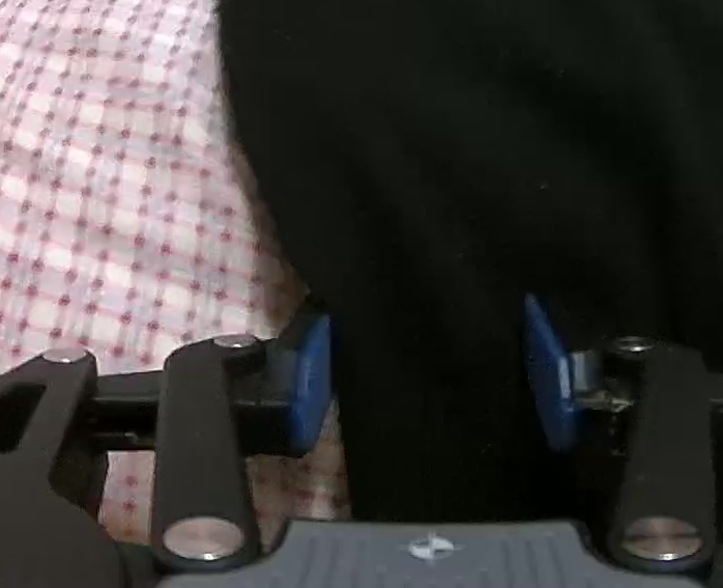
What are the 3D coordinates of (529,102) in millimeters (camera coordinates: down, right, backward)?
(-45, 40, -178)

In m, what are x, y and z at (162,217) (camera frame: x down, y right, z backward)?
(-0.015, -0.041, -0.157)

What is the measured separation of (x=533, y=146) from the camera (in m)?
0.171

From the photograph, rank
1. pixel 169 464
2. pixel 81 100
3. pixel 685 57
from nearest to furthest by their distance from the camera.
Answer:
1. pixel 169 464
2. pixel 81 100
3. pixel 685 57

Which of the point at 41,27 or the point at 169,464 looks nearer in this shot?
the point at 169,464

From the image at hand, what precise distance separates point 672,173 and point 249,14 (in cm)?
11.0

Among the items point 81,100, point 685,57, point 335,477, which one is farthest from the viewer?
point 685,57

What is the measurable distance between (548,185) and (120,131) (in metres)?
0.095

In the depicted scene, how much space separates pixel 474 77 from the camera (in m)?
0.180

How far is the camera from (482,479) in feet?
0.468

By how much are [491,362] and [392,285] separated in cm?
2.5

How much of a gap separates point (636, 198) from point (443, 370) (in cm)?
6.1

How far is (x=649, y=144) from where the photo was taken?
172 millimetres

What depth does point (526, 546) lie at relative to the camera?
65mm

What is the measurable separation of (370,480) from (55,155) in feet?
0.305

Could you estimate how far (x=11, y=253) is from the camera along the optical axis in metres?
0.145

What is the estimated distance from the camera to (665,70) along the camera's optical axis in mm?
183

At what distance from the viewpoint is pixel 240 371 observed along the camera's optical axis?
0.108 meters

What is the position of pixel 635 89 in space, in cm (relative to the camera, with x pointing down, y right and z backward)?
(-4.9, 6.8, -17.9)

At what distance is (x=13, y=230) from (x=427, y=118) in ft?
0.307

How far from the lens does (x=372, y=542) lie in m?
0.067

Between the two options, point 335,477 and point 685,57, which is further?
point 685,57
